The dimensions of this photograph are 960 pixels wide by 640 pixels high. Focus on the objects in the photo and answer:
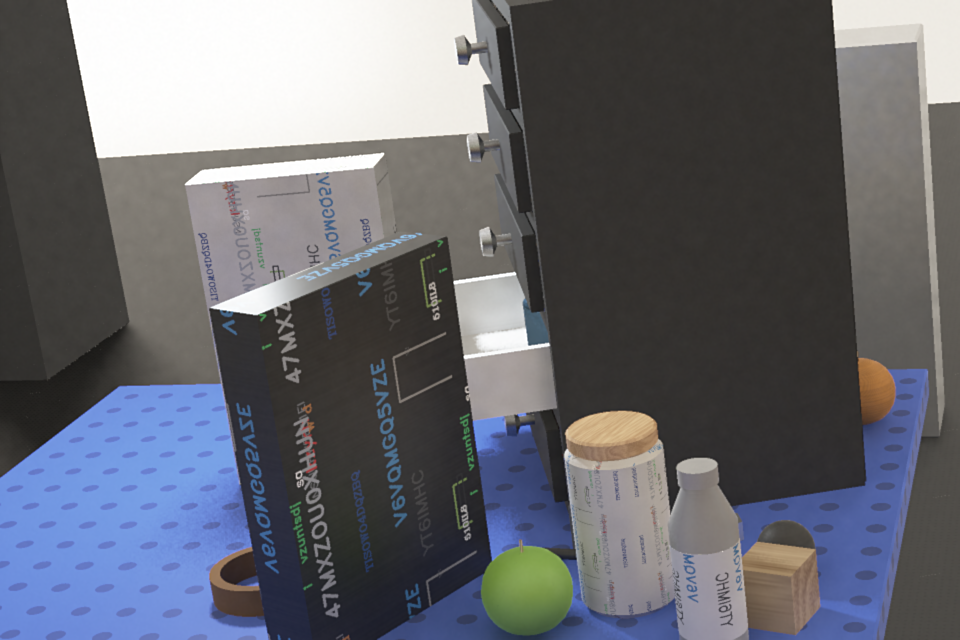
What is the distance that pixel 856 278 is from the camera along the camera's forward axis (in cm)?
326.1

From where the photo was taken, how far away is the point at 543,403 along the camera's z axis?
64.27 inches

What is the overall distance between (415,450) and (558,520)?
221 millimetres

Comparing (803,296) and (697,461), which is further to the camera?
(803,296)

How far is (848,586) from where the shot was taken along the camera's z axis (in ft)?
4.83

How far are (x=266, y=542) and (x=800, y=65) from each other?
23.05 inches

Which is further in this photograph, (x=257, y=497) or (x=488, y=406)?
(x=488, y=406)

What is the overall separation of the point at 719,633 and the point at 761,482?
290 mm

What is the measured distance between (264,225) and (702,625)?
61.8 cm

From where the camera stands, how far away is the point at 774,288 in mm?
1592

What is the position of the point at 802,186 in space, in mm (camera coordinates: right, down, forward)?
(273, -113, 1568)

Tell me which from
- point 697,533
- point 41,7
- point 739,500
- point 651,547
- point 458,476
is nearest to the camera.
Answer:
point 697,533

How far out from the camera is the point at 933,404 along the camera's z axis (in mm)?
3295

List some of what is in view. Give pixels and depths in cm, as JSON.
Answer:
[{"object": "jar", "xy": [620, 513], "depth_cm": 143.4}, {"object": "bottle", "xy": [706, 557], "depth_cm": 135.7}]

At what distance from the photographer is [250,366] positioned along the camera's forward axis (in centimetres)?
137.6

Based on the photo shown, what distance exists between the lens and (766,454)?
5.365ft

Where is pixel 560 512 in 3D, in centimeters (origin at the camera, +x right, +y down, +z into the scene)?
(7.3, 17.5, 168.2)

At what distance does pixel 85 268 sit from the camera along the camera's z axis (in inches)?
176.89
